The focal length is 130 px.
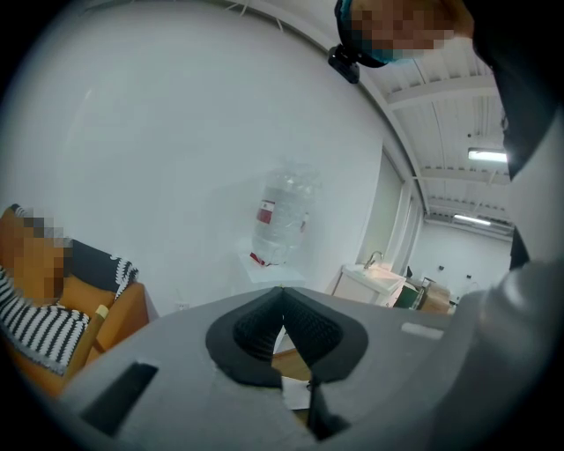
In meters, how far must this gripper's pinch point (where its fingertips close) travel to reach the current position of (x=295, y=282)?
0.558

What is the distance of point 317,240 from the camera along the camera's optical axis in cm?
102.2

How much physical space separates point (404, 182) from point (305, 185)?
3.197 metres

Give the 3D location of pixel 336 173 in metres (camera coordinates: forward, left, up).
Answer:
(0.995, -0.431, 0.405)

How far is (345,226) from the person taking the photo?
1161mm

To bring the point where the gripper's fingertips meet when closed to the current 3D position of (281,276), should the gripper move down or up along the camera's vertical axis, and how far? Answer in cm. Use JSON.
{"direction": "down", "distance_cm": 19.4}

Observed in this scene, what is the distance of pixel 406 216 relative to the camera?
2.236 m

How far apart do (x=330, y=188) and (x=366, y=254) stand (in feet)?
4.751

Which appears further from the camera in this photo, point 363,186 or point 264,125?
point 363,186

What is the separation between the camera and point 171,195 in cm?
54.3

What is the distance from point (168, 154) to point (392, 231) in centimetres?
350.0

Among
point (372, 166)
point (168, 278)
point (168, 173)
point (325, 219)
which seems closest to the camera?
point (168, 173)

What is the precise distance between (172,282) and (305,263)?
2.976 feet

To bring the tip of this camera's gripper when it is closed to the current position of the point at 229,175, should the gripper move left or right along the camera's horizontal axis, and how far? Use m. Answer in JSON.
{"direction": "left", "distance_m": 0.290}

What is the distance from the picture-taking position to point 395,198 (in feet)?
7.107

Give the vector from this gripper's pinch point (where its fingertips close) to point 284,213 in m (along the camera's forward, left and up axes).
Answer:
(0.460, 0.002, 0.095)

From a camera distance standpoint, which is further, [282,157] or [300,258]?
[300,258]

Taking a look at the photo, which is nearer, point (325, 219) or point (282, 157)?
point (282, 157)

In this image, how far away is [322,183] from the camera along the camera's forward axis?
37.31 inches

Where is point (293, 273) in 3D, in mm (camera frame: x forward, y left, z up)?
(662, -58, -260)

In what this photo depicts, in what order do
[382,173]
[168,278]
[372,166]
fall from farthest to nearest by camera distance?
[382,173], [372,166], [168,278]

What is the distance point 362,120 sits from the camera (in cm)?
107.8

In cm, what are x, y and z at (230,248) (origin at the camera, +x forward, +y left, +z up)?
(72.7, 30.0, -14.7)

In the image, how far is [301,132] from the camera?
2.612 ft

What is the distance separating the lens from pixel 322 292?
1194 millimetres

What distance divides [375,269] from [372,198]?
1.010 m

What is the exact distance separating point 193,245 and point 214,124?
65.6cm
